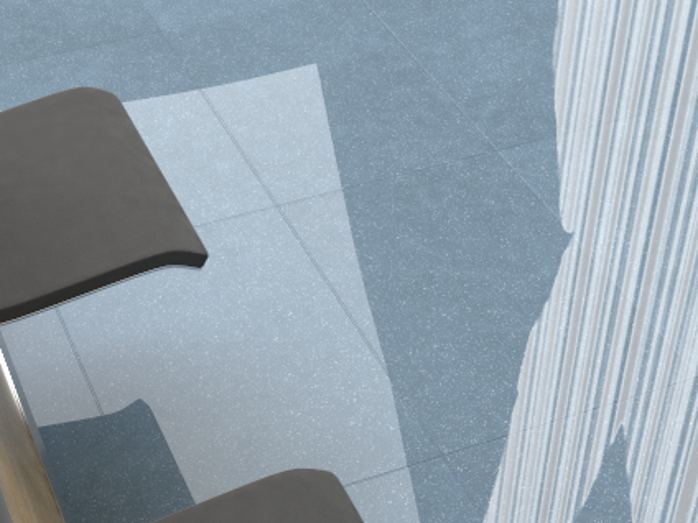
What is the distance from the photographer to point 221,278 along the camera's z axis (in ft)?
9.02

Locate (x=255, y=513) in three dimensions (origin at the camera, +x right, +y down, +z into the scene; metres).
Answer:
(-0.11, 0.31, 1.77)

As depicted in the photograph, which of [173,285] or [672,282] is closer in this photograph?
[672,282]

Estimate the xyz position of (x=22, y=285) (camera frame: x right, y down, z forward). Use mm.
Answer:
(-482, 35, 2128)

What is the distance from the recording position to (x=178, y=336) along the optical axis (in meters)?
2.62

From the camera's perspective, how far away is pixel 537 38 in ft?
11.3

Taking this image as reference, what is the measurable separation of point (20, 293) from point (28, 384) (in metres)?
0.44

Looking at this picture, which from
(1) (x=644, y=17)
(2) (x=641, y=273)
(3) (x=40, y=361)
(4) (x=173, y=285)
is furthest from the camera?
(4) (x=173, y=285)

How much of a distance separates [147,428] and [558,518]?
2.51 feet

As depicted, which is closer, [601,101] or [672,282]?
[601,101]

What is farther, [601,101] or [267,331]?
[267,331]

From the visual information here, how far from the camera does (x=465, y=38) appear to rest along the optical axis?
3437mm

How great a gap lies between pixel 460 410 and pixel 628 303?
777mm

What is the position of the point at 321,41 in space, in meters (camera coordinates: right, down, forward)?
(-0.06, -0.51, 3.42)

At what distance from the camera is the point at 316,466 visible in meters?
2.38

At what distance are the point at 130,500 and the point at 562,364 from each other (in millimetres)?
826

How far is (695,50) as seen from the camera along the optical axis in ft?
5.04

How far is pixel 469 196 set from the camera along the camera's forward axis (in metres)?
2.96

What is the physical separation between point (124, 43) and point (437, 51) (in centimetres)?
73

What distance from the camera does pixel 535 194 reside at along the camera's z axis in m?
2.97

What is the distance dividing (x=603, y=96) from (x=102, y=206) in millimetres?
937

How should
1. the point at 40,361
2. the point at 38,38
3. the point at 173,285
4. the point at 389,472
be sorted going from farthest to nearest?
the point at 38,38
the point at 173,285
the point at 40,361
the point at 389,472

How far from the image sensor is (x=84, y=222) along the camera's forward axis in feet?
7.29
